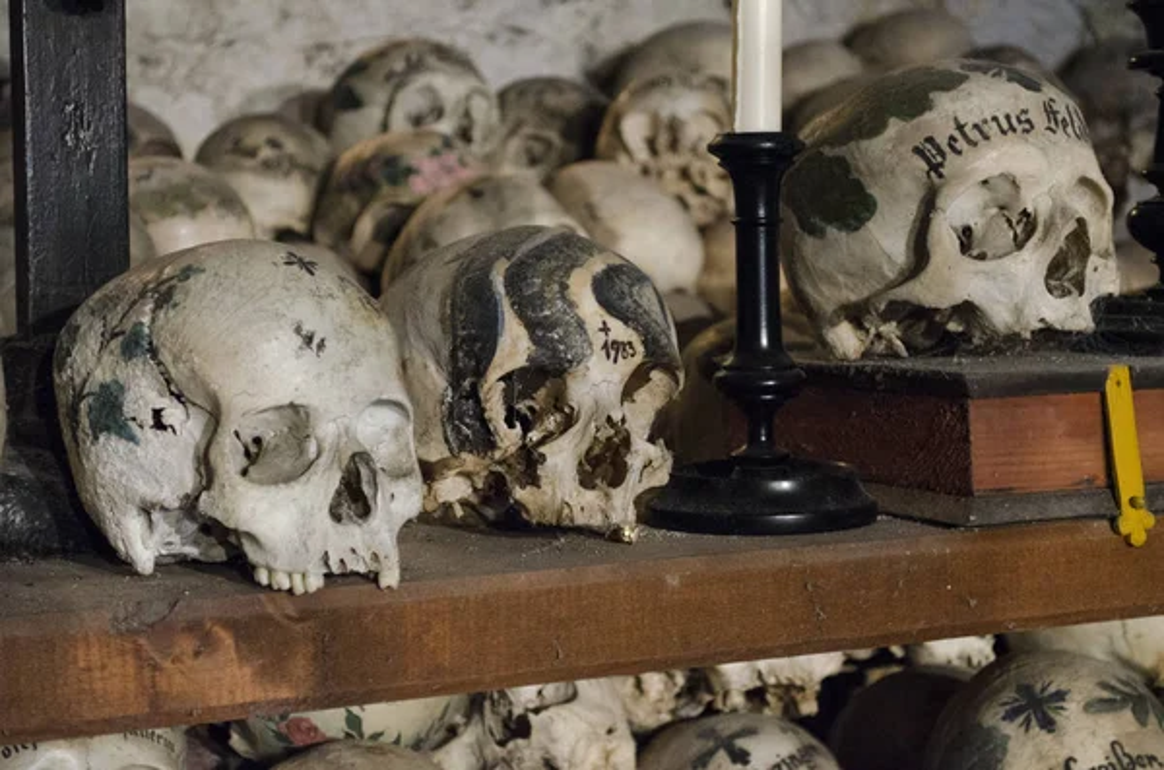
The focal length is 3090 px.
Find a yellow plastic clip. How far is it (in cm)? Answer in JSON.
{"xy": [1126, 460], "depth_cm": 155.6}
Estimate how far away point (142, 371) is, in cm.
136.0
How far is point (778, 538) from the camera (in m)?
1.484
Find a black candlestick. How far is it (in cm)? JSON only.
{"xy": [759, 385], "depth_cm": 149.3}
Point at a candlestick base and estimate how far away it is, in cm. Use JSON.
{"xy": [763, 497], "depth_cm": 149.3}
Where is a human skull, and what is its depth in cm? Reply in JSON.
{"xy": [241, 416], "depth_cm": 134.9}
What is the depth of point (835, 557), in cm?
146.8
